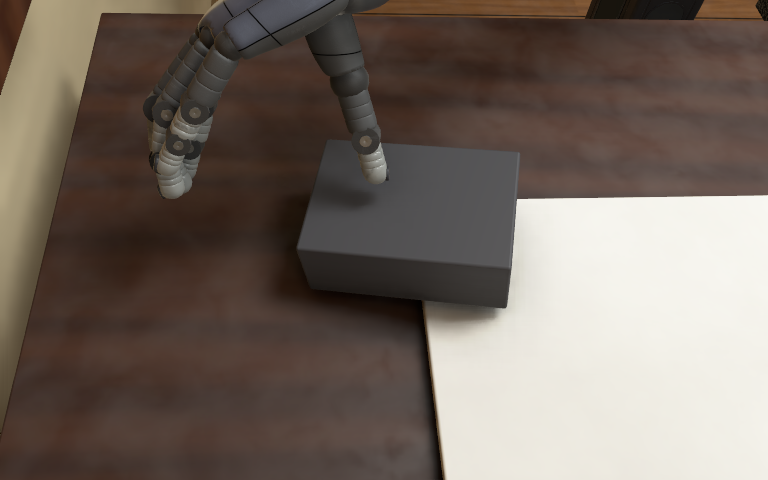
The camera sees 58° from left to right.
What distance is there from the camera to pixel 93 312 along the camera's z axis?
1.456 ft

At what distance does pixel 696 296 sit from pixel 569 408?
0.129 m

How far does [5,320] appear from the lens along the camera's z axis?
1.710ft

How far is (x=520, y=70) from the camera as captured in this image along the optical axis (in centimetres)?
60.3

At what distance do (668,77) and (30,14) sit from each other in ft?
1.792

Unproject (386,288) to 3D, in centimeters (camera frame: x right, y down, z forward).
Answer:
(0.2, 3.1, 44.6)

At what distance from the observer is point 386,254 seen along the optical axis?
415mm

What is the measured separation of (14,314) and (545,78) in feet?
1.545

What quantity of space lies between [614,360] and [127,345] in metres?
0.304

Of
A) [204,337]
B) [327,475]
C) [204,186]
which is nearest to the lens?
[327,475]

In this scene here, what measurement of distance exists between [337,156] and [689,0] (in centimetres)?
87.7

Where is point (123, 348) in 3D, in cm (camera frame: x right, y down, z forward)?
(-16.1, 6.7, 43.2)

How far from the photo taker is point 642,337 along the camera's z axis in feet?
1.472

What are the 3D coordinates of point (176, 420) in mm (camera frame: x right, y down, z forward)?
(-122, 106, 408)

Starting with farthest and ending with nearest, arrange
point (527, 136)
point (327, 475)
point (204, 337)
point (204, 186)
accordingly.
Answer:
point (527, 136) → point (204, 186) → point (204, 337) → point (327, 475)

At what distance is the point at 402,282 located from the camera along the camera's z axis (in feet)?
1.430

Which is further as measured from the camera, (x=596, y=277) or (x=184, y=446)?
(x=596, y=277)

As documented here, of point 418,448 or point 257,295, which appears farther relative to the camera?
point 257,295

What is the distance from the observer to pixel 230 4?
13.33 inches

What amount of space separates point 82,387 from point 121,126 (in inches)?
8.36

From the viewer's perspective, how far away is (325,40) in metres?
0.380

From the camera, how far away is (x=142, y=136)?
0.530 m
